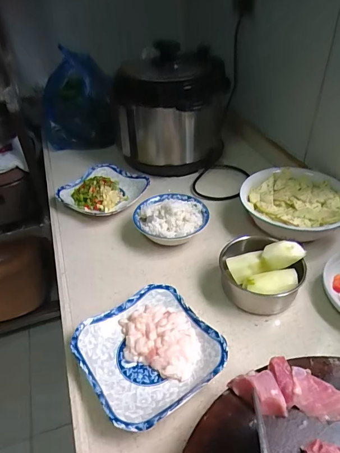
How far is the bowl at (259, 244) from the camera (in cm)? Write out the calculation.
Endpoints: (220, 275), (306, 275)
True size ≈ 14.4 cm
Size in pixels = 306 − 220 = 86 px
Focal length ≈ 340 px
Depth = focal length × true size ÷ size in pixels = 340 × 14.4 ÷ 86 = 56.9 cm
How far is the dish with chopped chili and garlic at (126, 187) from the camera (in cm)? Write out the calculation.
Endpoints: (55, 195), (149, 180)
True size ≈ 23.3 cm
Size in pixels = √((149 − 55)² + (195 − 180)²) = 95 px
Depth = focal length × true size ÷ size in pixels = 340 × 23.3 ÷ 95 = 83.4 cm
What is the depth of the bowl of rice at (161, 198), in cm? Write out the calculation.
Endpoints: (132, 219), (209, 219)
True size ≈ 15.8 cm
Size in pixels = 209 − 132 = 77 px
Depth = focal length × true size ÷ size in pixels = 340 × 15.8 ÷ 77 = 69.8 cm
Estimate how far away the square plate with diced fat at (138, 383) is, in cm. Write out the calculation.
Endpoints: (100, 404), (223, 336)
True size ≈ 20.1 cm
Size in pixels = √((223 − 100)² + (404 − 336)²) = 141 px
Depth = focal length × true size ÷ size in pixels = 340 × 20.1 ÷ 141 = 48.5 cm
